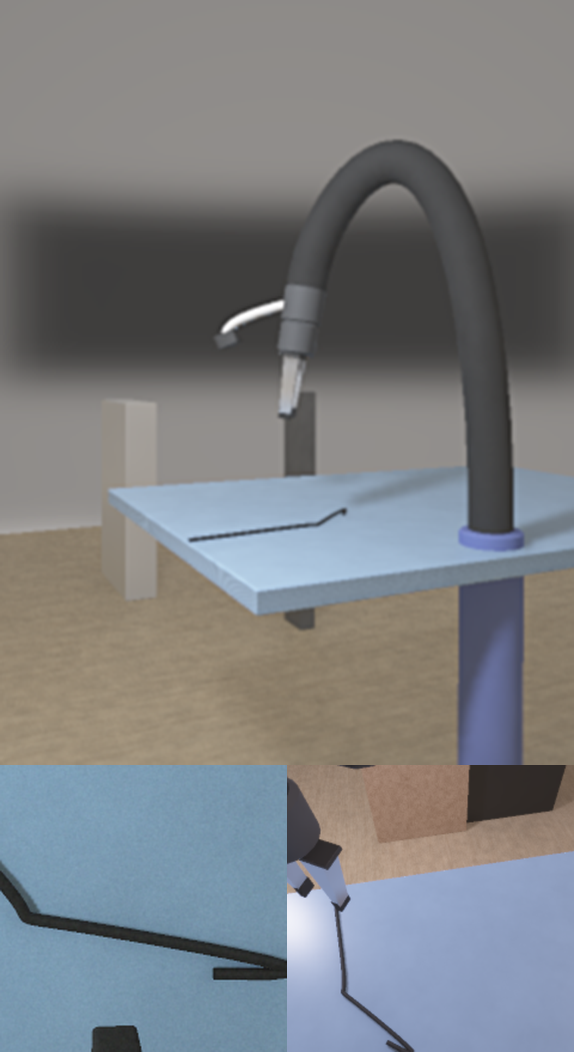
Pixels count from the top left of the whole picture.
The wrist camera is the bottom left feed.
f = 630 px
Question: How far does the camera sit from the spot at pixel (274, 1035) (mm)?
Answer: approximately 364 mm

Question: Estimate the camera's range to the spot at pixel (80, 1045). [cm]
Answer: approximately 34.8 cm

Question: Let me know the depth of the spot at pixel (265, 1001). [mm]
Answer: approximately 353 mm

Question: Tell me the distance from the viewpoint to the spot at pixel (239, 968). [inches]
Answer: approximately 13.3 in

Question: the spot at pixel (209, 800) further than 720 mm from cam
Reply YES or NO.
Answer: NO

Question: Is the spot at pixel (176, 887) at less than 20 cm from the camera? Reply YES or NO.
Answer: NO

